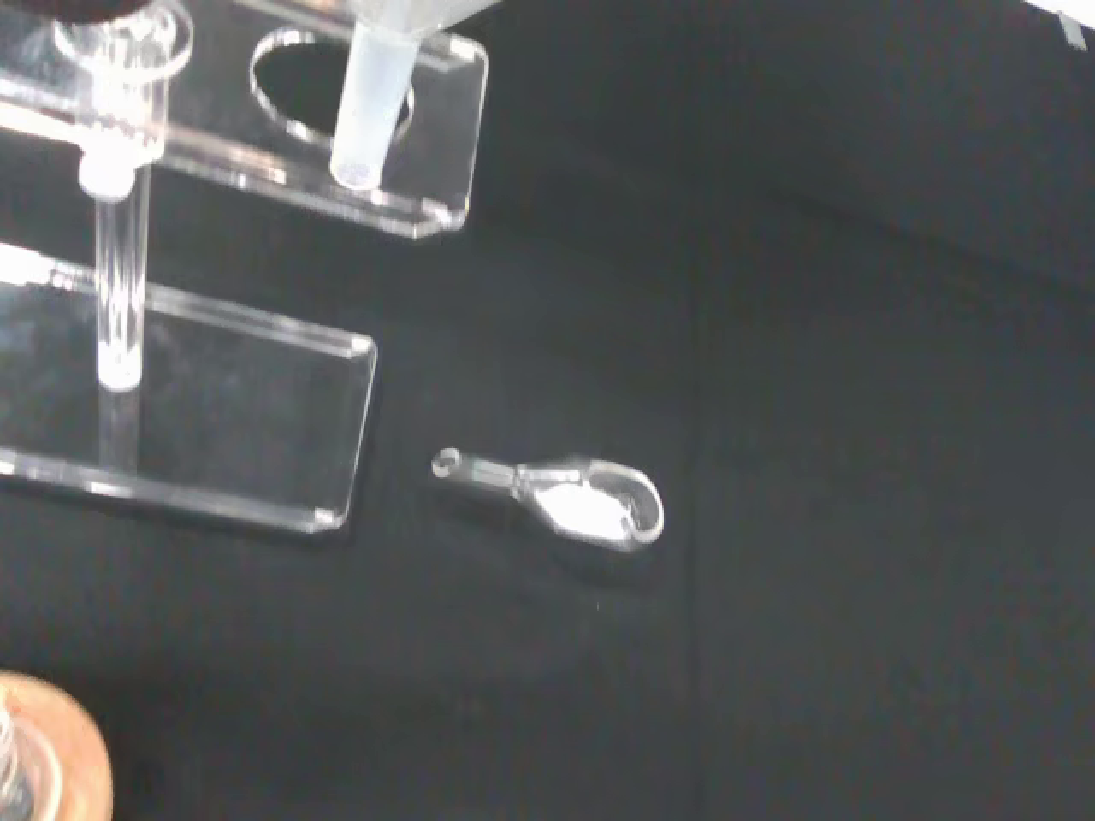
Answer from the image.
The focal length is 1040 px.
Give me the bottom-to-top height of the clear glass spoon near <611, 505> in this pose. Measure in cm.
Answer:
It stands 2.3 cm high.
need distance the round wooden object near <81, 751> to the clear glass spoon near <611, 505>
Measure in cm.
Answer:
Straight line: 23.2 cm.
